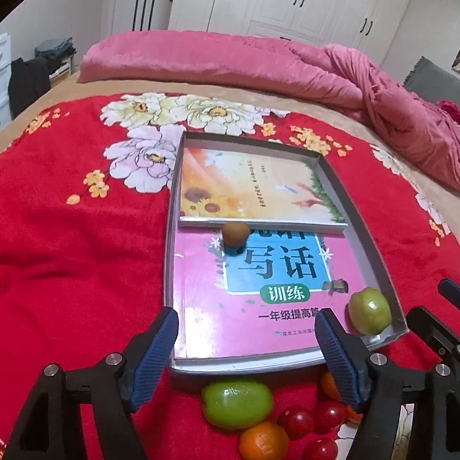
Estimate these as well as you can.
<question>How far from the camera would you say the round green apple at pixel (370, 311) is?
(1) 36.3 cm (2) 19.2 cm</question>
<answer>2</answer>
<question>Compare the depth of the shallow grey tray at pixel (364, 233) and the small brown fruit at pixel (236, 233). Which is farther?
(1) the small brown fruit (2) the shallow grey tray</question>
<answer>2</answer>
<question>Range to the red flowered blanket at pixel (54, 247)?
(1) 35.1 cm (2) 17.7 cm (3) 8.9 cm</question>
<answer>2</answer>
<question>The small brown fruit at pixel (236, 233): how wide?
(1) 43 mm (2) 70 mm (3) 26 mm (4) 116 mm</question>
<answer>3</answer>
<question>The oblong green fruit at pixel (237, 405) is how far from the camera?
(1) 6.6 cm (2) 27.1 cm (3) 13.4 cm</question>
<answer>3</answer>
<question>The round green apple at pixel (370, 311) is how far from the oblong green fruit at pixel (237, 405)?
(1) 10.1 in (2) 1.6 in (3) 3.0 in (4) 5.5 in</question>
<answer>4</answer>
